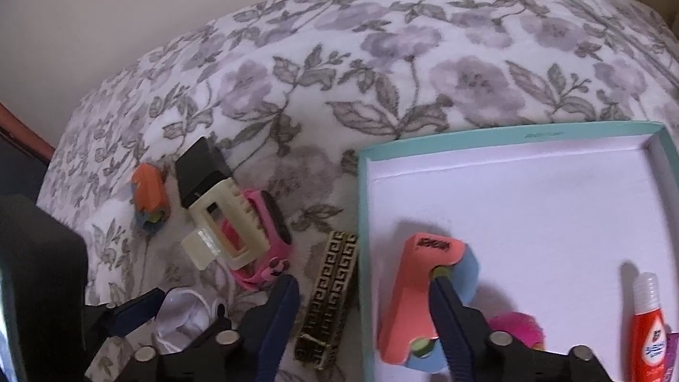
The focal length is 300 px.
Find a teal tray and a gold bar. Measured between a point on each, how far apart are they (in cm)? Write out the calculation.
Teal tray: pixel (365, 248), depth: about 14.9 cm
Gold bar: pixel (330, 306), depth: about 15.5 cm
Difference in the image plane: about 3.9 cm
Depth difference = 15.5 - 14.9 = 0.6 cm
Distance = sqrt(difference in the image plane^2 + depth difference^2) = sqrt(3.9^2 + 0.6^2) = 3.9 cm
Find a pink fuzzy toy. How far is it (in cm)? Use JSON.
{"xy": [523, 328], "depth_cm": 10.9}
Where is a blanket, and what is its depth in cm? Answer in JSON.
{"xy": [451, 57], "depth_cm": 21.4}
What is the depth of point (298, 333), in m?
0.166
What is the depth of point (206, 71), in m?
0.296
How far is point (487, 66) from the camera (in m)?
0.203
